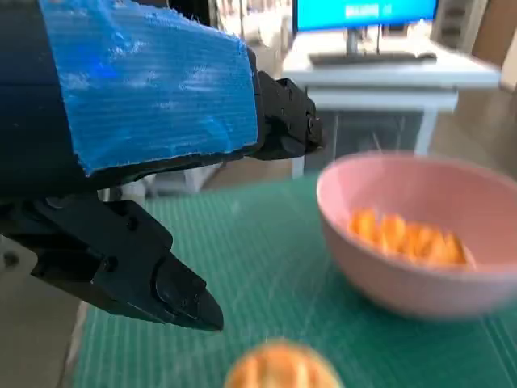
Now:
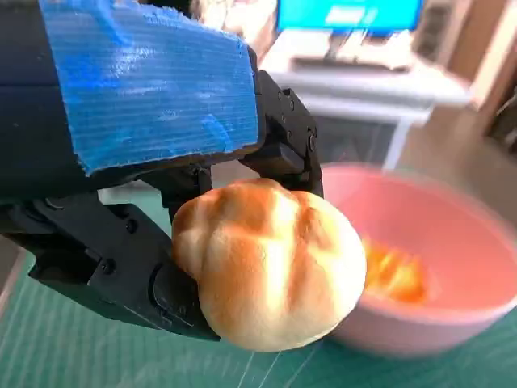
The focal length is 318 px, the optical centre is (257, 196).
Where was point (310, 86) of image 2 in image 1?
[330, 82]
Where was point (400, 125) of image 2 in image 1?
[426, 113]
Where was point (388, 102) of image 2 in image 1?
[411, 91]
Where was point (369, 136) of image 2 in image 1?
[396, 127]
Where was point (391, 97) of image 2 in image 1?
[414, 85]
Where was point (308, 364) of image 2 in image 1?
[351, 330]
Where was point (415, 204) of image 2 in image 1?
[442, 182]
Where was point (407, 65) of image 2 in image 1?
[429, 52]
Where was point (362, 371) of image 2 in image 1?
[401, 334]
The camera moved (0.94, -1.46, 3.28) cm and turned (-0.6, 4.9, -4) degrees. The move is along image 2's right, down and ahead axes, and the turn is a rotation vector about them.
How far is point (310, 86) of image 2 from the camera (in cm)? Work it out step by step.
Same point in image 1: (330, 82)
Lens distortion: small
Without the rotation = (330, 82) rotated by (0.6, -4.9, 4) degrees = (310, 85)
Shift in y = 85 - 86 = -1 px, too small to triangulate
Depth: about 103.3 cm
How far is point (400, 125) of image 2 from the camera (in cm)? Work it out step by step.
Same point in image 1: (426, 113)
Lens distortion: small
Without the rotation = (426, 113) rotated by (0.6, -4.9, 4) degrees = (398, 124)
Shift in x = 398 - 400 = -2 px, too small to triangulate
Depth: about 111.4 cm
